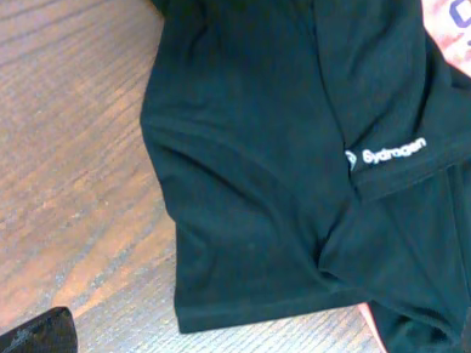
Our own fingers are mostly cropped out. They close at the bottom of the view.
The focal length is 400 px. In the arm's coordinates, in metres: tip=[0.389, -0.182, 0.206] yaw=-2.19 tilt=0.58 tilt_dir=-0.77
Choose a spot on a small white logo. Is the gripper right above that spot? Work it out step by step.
Small white logo: pixel (351, 159)
Spot straight below the gripper: (239, 278)
Gap right in the picture ≈ 0.083 m
Gap up in the picture ≈ 0.091 m
Picture right, in the arm's axes = (cos(yaw), sin(yaw)) = (cos(-2.19), sin(-2.19)) = (-0.580, -0.814)
Picture up, in the arm's axes = (-sin(yaw), cos(yaw)) = (0.814, -0.580)
Move = gap right × picture right + gap up × picture up = 0.083 × (-0.580, -0.814) + 0.091 × (0.814, -0.580) = (0.026, -0.120) m
New position = tip + move = (0.389, -0.182) + (0.026, -0.120) = (0.415, -0.302) m
Length of the move = √(0.026² + (-0.120)²) = 0.123 m
Lined up (within 0.02 m)? 0.123 ≥ 0.02, so no
